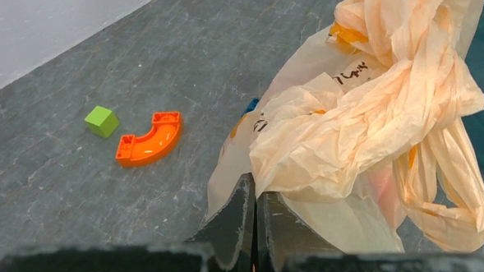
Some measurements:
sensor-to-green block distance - 41 centimeters
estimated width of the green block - 3 centimeters
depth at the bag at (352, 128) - 12 centimeters
